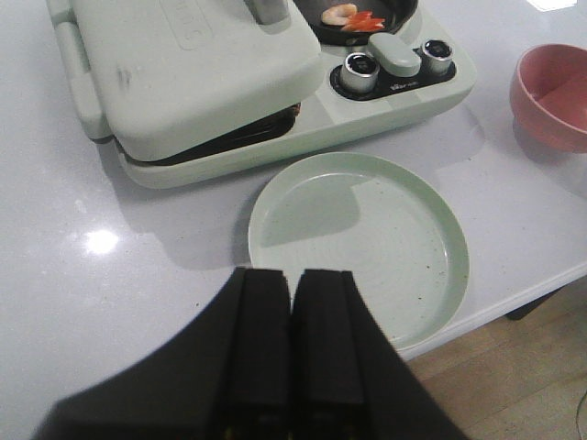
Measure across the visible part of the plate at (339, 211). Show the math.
Real size ≈ 18.6 cm
Opposite edges: (266, 186), (464, 293)
Apparent size = √((464 - 266)² + (293 - 186)²) = 225 px
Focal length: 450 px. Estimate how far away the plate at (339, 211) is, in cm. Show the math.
Depth = focal length × real size / apparent size = 450 × 18.6 / 225 = 37.2 cm
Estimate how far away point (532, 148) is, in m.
0.481
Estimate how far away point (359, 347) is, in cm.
8.4
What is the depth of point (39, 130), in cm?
42.5
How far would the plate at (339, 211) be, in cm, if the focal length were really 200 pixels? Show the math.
Depth = focal length × real size / apparent size = 200 × 18.6 / 225 = 16.5 cm
